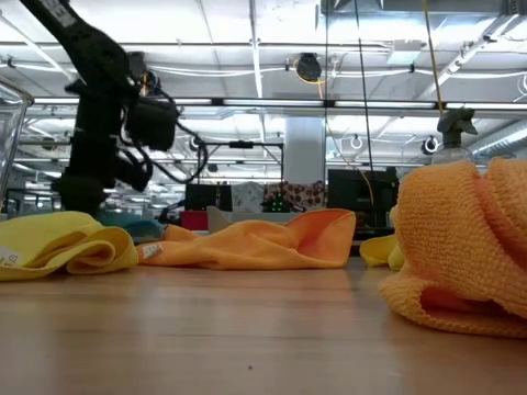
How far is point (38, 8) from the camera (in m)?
0.467
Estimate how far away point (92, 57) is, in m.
0.478
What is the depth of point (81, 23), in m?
0.487
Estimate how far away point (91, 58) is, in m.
0.478
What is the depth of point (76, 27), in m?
0.483
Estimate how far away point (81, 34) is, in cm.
47.8
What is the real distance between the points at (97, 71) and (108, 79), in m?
0.018
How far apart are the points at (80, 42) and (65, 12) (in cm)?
4.8
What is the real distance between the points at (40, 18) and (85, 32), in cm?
7.0
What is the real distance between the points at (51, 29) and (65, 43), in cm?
2.9
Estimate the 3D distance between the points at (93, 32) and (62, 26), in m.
0.039
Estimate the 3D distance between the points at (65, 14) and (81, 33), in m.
0.032
